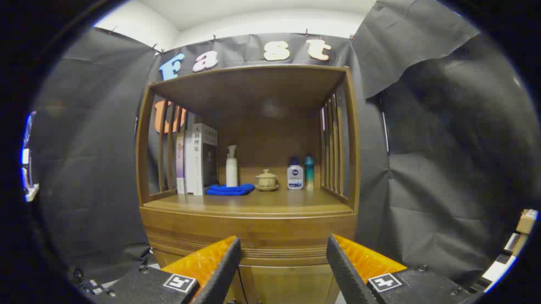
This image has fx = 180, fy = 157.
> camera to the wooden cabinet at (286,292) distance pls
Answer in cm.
28.6cm
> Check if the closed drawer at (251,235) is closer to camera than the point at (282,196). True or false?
True
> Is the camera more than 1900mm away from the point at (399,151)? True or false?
False
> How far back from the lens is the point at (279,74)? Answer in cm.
39.8cm
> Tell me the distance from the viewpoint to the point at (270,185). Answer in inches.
23.9in
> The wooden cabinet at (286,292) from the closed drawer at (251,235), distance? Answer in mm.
208mm
